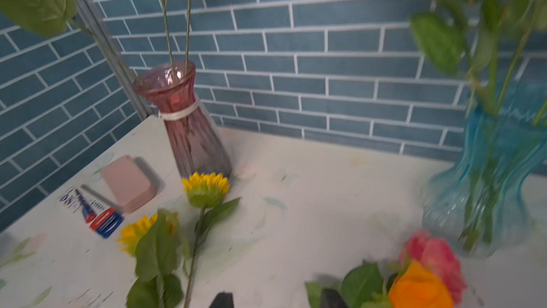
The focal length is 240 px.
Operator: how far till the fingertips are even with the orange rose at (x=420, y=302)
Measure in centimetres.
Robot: 9.4 centimetres.
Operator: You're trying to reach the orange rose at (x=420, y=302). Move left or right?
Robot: Right.
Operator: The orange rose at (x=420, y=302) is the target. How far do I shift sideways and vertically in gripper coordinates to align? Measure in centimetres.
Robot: Right 14.5 centimetres, down 13.2 centimetres.
